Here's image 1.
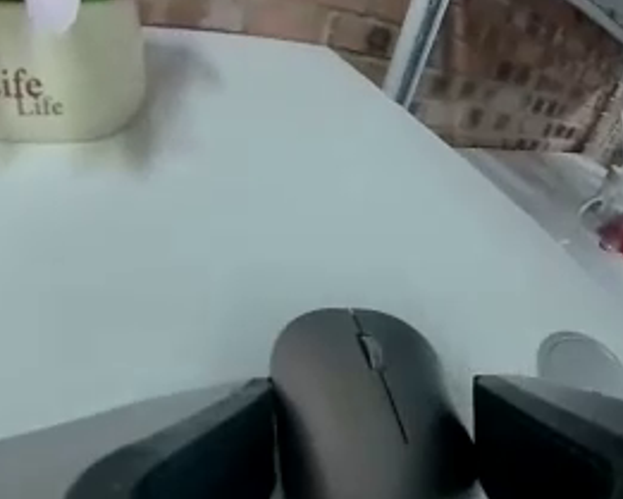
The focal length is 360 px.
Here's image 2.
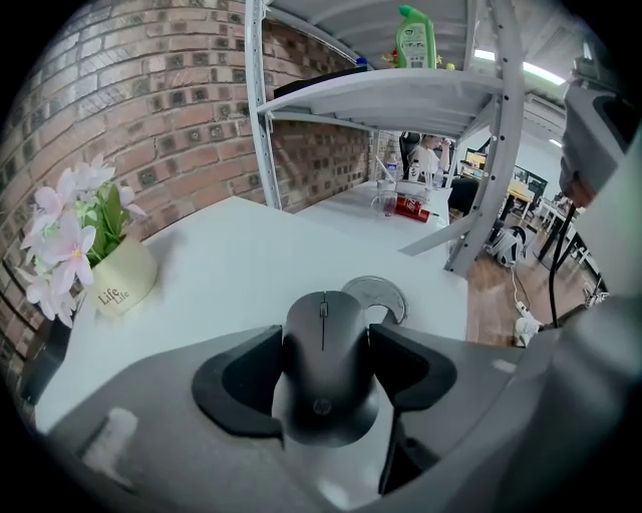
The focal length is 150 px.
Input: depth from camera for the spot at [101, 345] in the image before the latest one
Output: Roughly 11.7 cm.
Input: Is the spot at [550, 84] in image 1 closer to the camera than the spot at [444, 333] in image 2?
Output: Nope.
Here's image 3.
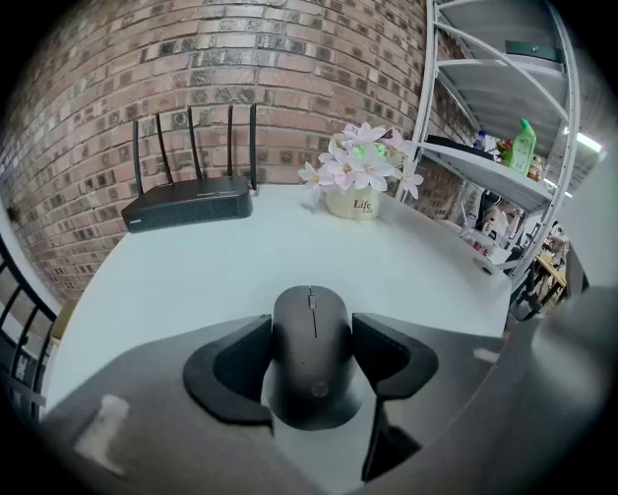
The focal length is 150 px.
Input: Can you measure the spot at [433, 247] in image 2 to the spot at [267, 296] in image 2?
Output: Roughly 28.1 cm.
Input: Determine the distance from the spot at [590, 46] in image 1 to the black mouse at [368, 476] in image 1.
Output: Roughly 107.0 cm.
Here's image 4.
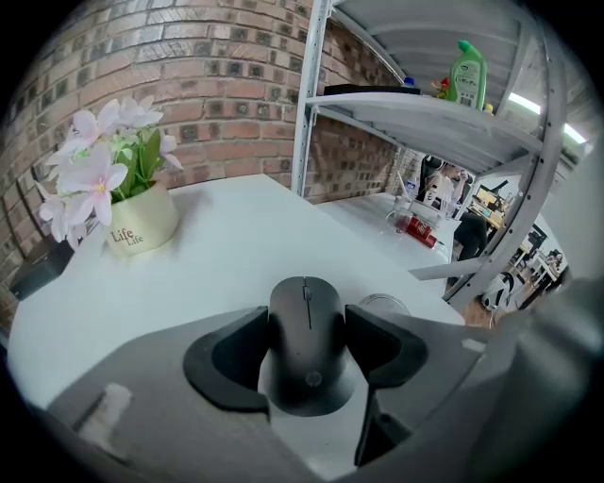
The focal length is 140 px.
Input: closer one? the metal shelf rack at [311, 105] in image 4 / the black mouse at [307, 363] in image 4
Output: The black mouse.
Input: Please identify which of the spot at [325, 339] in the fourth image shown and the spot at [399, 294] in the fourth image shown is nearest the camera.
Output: The spot at [325, 339] in the fourth image shown.
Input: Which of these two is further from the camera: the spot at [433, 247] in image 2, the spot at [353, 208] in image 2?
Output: The spot at [353, 208] in image 2.
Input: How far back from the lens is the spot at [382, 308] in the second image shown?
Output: Roughly 12.5 cm.
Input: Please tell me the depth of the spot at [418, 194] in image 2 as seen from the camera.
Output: Roughly 70.8 cm.
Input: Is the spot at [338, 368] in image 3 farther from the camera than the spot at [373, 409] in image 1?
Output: Nope.
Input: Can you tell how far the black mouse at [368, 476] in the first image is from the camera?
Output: Roughly 9.4 cm.
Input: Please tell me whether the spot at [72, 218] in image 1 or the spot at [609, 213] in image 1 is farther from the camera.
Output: The spot at [609, 213] in image 1.
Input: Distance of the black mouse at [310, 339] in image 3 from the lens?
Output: Roughly 8.5 cm.
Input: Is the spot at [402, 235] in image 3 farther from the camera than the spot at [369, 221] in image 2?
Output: Nope.
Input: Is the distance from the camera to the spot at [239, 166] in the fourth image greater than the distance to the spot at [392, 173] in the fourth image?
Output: Nope.
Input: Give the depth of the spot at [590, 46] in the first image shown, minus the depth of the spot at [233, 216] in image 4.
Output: 43.9 cm.
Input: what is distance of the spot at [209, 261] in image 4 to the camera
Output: Roughly 14.7 cm.
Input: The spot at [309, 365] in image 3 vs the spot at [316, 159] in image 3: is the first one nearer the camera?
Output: Yep.
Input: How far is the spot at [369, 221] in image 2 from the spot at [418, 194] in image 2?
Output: Roughly 40.8 cm.
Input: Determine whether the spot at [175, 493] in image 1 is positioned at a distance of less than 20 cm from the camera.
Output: Yep.
